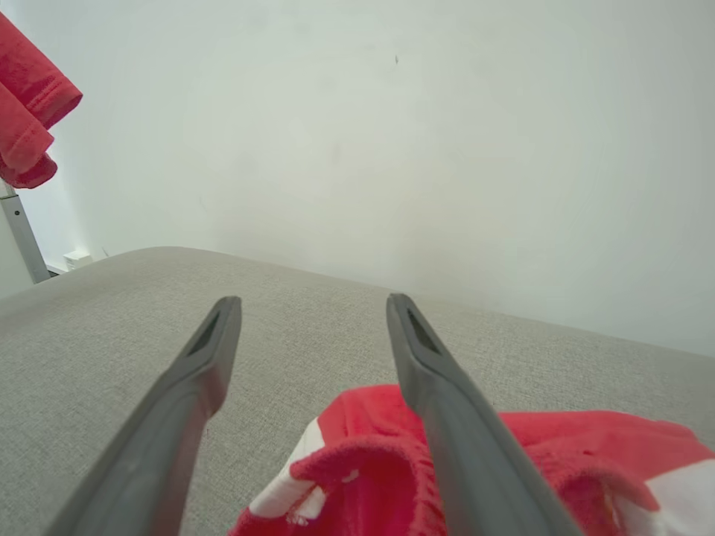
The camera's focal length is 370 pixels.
Q: Which one is less deep in the scene, the surface at (174, 384) or the metal post at (23, 234)?
A: Looks like the surface at (174, 384).
Q: What's the range from the camera to the surface at (162, 432) in centimeters?
A: That's 6.4 cm.
Q: Find the depth of the surface at (525, 123). Report lengths in centimeters.
A: I'd say 45.7 cm.
